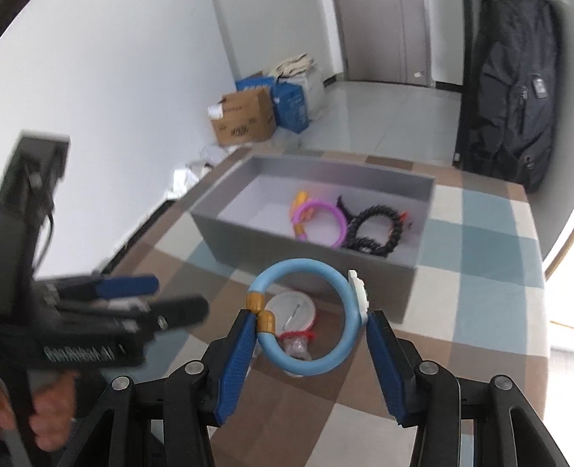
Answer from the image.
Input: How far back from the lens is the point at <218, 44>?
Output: Roughly 106.7 centimeters.
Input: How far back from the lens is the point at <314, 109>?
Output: Roughly 150.0 centimeters.
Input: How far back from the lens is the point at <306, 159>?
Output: Roughly 23.5 centimeters.
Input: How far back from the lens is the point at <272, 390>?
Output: Roughly 15.2 centimeters.
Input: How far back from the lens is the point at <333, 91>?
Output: Roughly 202.5 centimeters.
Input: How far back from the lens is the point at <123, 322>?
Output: Roughly 10.4 centimeters.
